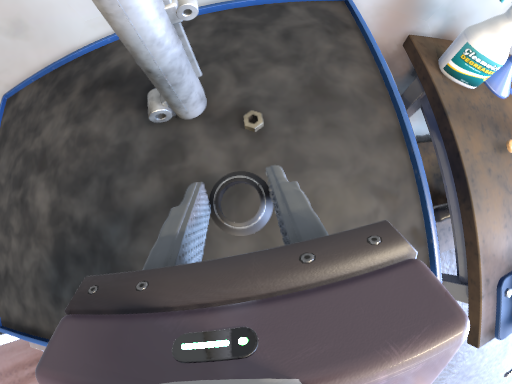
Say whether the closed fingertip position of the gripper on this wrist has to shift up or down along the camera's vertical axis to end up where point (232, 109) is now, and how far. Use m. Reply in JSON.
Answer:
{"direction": "up", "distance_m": 0.090}

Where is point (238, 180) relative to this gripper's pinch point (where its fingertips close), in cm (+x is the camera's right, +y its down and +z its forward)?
(0.1, -0.6, -0.3)

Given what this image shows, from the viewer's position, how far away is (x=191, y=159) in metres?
0.264

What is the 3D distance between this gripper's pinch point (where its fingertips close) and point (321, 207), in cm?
10.2

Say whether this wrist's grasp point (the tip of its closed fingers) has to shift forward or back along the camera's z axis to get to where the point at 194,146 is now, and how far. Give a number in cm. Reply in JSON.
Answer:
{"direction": "forward", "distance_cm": 8.1}

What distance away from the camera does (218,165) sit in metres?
0.261

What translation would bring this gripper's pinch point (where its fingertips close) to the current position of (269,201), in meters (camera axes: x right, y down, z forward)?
(0.024, 0.009, 0.000)

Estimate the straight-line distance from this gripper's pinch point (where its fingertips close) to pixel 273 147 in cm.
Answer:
9.3

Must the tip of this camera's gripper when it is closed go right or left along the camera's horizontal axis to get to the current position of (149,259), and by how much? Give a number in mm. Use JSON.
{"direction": "left", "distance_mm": 32}

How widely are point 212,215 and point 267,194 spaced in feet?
0.144

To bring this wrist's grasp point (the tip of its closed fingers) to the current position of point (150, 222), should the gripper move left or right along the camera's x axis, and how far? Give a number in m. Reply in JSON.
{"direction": "left", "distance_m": 0.099}

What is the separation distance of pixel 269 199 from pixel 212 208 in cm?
4.3

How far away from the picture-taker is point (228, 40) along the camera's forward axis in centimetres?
29.0

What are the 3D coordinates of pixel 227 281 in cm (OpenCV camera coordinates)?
(-0.8, 2.4, 6.6)

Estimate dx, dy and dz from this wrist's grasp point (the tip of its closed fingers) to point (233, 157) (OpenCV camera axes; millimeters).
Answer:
(-10, -34, 76)

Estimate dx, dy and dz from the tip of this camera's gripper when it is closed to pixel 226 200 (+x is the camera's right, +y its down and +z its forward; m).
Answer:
(-0.016, 0.011, 0.069)

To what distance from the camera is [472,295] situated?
30.6 centimetres

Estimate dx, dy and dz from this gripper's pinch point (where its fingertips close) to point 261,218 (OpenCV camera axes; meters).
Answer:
(0.018, 0.021, -0.004)

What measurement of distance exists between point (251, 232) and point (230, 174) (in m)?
0.046

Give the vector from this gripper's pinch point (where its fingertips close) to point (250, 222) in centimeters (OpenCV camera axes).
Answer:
(1.0, 2.4, -0.8)
